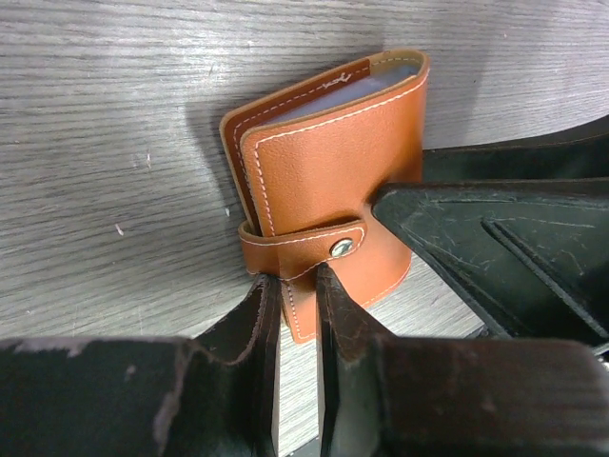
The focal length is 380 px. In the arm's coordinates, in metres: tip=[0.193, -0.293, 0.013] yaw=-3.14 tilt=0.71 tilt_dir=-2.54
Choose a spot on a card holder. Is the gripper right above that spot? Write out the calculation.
Card holder: at (311, 148)
Going straight down, the gripper lands at: (297, 276)
Offset right in the picture ≈ -0.005 m, ignoring height (the point only appears right of the landing spot because of the viewpoint)
Offset up in the picture ≈ 0.057 m
Picture right, in the arm's axes = (cos(yaw), sin(yaw)) = (cos(-3.14), sin(-3.14)) = (-1.000, -0.002)
Picture up, in the arm's axes = (-sin(yaw), cos(yaw)) = (0.002, -1.000)
Move = offset right * picture right + offset up * picture up = -0.005 * (-1.000, -0.002) + 0.057 * (0.002, -1.000) = (0.005, -0.057) m
New position = tip + move = (0.193, -0.293) + (0.005, -0.057) = (0.198, -0.350) m
Distance to move = sqrt(0.005^2 + (-0.057)^2) = 0.057 m
Lined up (within 0.02 m)? 0.057 >= 0.02, so no
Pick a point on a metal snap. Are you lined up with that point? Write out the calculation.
Metal snap: at (343, 245)
Going straight down, the gripper lands at: (297, 276)
Offset right in the picture ≈ 0.012 m
Offset up in the picture ≈ 0.017 m
Picture right, in the arm's axes = (cos(yaw), sin(yaw)) = (cos(-3.14), sin(-3.14)) = (-1.000, -0.002)
Picture up, in the arm's axes = (-sin(yaw), cos(yaw)) = (0.002, -1.000)
Move = offset right * picture right + offset up * picture up = 0.012 * (-1.000, -0.002) + 0.017 * (0.002, -1.000) = (-0.012, -0.017) m
New position = tip + move = (0.193, -0.293) + (-0.012, -0.017) = (0.181, -0.310) m
Distance to move = sqrt((-0.012)^2 + (-0.017)^2) = 0.021 m
Lined up (within 0.02 m)? 0.021 >= 0.02, so no
